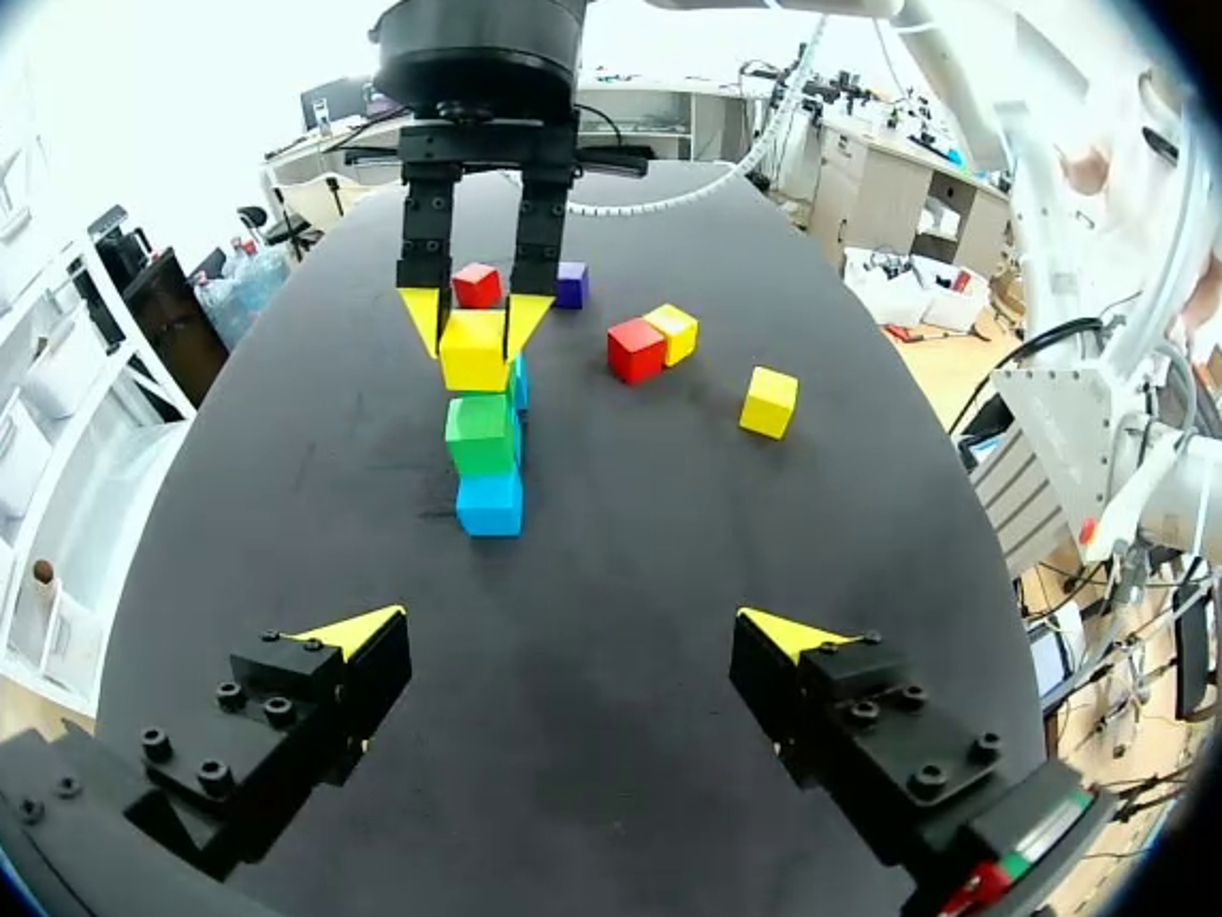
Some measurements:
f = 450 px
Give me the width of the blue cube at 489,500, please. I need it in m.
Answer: Just about 0.034m.
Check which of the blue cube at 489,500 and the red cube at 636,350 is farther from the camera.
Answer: It would be the red cube.
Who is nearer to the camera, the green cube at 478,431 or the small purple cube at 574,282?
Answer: Looks like the green cube.
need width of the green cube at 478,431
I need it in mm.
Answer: 34mm wide.
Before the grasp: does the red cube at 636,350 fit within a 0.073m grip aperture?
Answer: Yes
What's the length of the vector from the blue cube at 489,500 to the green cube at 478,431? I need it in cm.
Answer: That's roughly 3.6cm.
